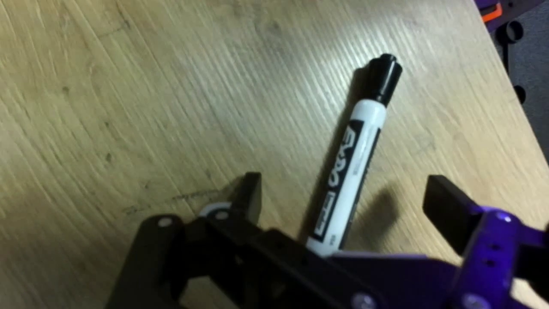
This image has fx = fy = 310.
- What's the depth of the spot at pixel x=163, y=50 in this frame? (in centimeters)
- Approximately 15.4 cm
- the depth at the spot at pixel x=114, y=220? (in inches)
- Approximately 5.7 in
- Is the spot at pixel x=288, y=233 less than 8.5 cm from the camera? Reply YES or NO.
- NO
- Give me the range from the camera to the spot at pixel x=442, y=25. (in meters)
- Approximately 0.192 m
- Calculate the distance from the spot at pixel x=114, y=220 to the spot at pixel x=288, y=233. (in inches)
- Approximately 3.3 in
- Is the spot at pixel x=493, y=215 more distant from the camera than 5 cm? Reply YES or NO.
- YES
